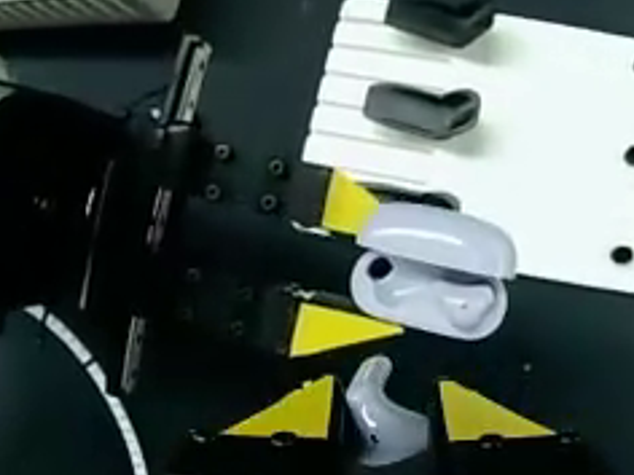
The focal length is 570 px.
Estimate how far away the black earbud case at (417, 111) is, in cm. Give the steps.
True size ≈ 6.7 cm
Opposite edges: (363, 106), (478, 118)
Size in the image = √((478 - 363)² + (118 - 106)²) = 116 px
Distance from the camera = focal length · true size / size in the image = 570 · 6.7 / 116 = 32.9 cm
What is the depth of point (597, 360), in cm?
31.0
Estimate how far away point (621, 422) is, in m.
0.30
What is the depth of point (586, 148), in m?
0.33
